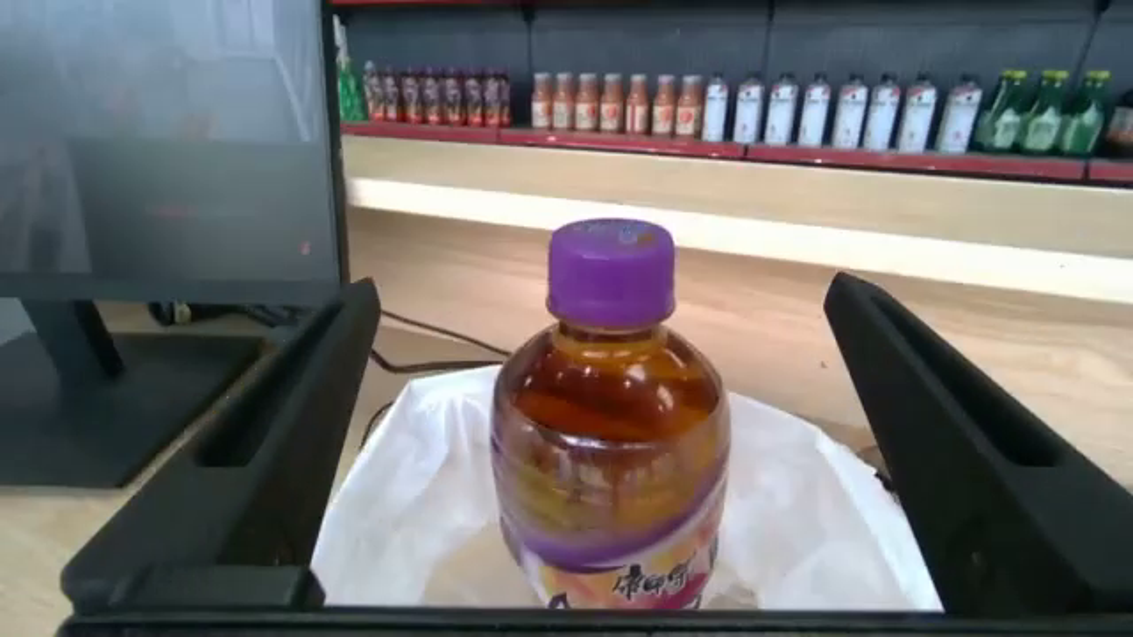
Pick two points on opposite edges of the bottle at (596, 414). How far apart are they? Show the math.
Actual size ≈ 6.1 cm
Endpoints: (491, 414), (730, 414)
Apparent size = 730 - 491 = 239 px
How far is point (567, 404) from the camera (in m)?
0.136
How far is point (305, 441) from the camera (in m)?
0.086
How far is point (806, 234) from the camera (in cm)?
27.1
